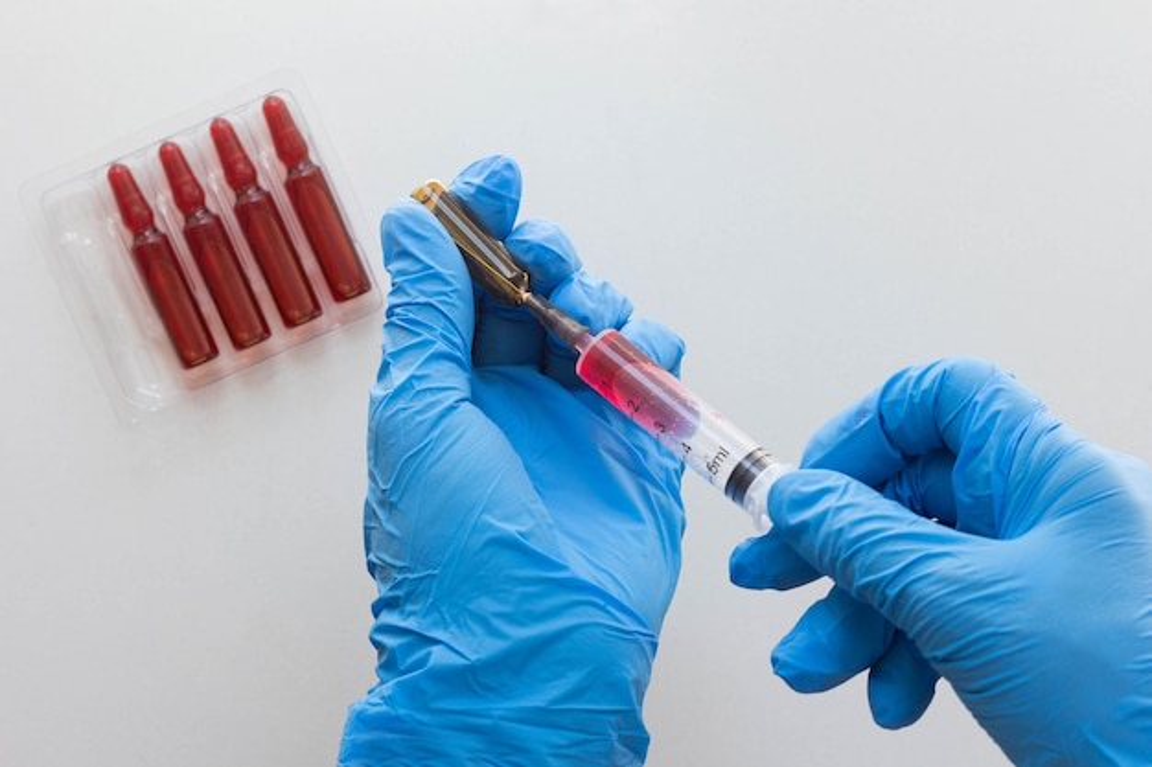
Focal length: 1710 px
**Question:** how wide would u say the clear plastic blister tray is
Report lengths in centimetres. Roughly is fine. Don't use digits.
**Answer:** eight centimetres

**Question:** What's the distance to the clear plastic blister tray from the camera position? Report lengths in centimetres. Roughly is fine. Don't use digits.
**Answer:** forty-nine centimetres

